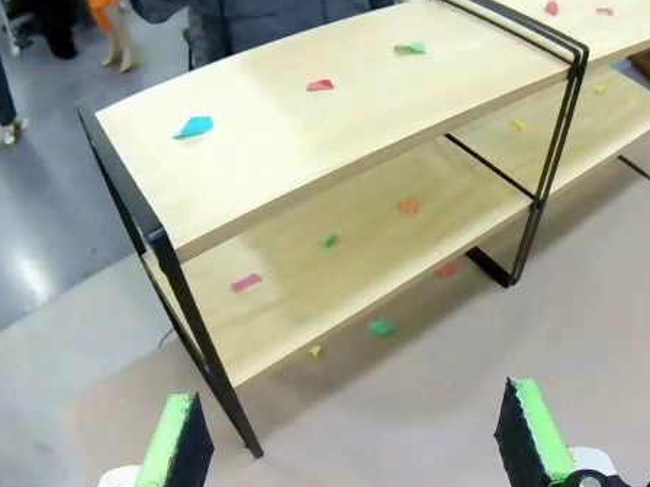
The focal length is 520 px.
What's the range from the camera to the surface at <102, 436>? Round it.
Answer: 60 cm
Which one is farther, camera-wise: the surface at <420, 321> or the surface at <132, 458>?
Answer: the surface at <420, 321>
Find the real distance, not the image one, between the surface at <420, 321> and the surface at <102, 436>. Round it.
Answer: 44 cm
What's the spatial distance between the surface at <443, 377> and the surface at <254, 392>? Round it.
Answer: 23 cm
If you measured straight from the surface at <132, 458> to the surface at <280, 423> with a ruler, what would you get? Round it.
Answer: 19 cm
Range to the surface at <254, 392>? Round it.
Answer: 62 cm
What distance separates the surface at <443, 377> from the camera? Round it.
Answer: 61 cm
